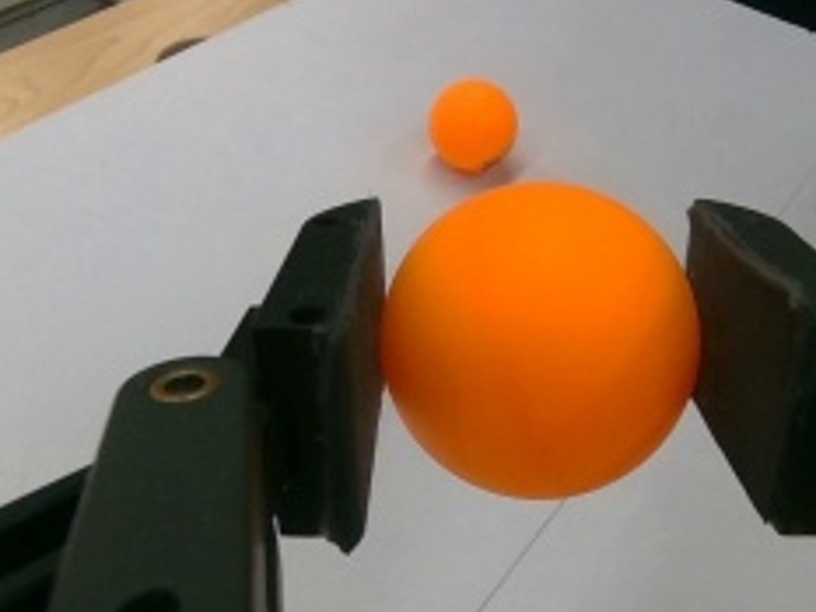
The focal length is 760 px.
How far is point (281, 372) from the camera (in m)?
0.081
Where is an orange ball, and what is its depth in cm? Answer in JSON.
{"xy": [474, 113], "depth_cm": 32.9}
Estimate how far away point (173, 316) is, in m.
0.285
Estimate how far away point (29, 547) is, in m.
0.073
